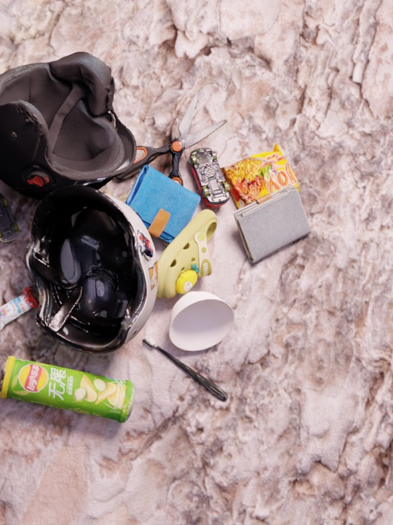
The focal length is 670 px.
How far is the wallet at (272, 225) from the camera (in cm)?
122.6
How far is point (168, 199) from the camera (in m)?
1.16
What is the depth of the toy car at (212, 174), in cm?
124.4
